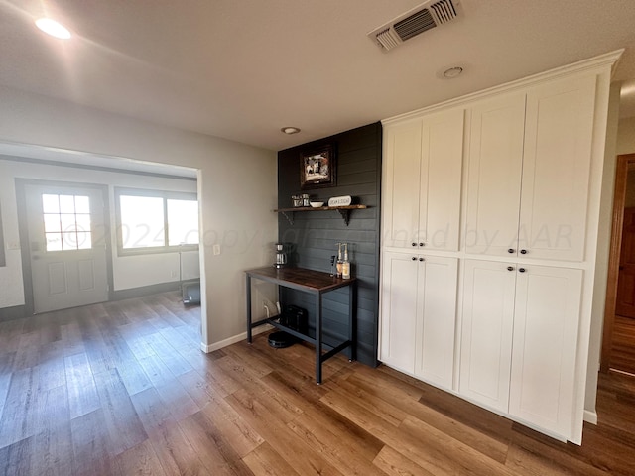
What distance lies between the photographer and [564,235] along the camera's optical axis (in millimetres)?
1589

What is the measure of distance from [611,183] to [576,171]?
0.45 metres

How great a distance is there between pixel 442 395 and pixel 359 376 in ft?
2.32

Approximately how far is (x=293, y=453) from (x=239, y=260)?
2025 mm

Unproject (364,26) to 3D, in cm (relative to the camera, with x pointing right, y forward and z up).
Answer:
(23, 121, 102)

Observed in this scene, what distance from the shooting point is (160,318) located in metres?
3.86

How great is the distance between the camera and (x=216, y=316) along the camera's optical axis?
293cm

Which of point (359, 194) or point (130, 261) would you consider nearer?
point (359, 194)

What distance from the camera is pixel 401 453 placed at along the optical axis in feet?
5.28

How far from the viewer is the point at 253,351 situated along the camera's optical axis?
9.48 feet

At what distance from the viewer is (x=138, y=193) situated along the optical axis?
4.78m

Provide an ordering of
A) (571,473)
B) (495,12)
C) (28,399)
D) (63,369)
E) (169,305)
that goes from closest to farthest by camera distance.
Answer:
1. (495,12)
2. (571,473)
3. (28,399)
4. (63,369)
5. (169,305)

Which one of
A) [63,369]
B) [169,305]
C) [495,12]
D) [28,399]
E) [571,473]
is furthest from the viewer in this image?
[169,305]

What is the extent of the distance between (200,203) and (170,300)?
2.87 m

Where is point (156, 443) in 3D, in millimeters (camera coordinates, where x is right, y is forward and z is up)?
(-1075, 1687, -1373)

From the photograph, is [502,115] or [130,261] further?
[130,261]

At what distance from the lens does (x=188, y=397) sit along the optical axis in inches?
84.4

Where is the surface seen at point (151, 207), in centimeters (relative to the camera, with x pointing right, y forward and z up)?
(-327, 497, 60)

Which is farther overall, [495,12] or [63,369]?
[63,369]

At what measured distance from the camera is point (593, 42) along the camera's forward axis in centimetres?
131

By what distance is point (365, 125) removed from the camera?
2.48 metres

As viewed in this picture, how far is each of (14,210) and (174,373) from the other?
3.67m

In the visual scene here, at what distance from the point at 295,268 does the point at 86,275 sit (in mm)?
3817
